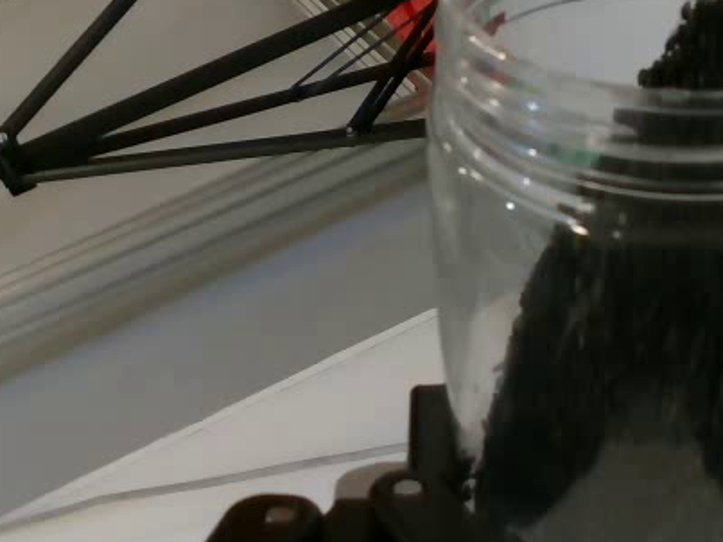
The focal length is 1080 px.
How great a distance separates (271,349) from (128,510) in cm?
21.0

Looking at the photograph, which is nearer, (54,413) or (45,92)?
(45,92)

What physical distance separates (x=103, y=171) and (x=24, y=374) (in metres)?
0.31

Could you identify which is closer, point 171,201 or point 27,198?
point 171,201

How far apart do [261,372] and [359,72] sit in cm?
36.3

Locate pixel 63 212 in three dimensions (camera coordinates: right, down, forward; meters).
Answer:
(-0.357, -0.071, 1.324)

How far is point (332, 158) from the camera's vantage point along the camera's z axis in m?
1.24

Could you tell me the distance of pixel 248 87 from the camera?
1.51m

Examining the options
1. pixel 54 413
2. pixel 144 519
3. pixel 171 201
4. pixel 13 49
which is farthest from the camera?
pixel 13 49

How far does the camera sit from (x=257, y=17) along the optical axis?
188.2cm

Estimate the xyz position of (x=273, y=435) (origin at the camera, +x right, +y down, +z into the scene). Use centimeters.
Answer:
(-7.6, 14.3, 95.2)

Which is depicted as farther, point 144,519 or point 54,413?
point 54,413

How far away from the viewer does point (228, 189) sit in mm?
1217

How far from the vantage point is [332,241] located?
119.3 cm

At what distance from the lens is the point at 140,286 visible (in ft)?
3.89

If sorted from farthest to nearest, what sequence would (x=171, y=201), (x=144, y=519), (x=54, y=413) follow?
(x=171, y=201)
(x=54, y=413)
(x=144, y=519)

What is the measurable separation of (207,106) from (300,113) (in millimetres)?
125

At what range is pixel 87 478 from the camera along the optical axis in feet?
3.21

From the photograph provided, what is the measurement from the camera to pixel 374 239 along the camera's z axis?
1.17m

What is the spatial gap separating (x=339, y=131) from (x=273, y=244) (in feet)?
1.02

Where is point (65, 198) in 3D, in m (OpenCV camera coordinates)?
(-0.363, -0.090, 1.355)

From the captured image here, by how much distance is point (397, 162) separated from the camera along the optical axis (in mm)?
1255

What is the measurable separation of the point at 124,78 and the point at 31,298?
749mm
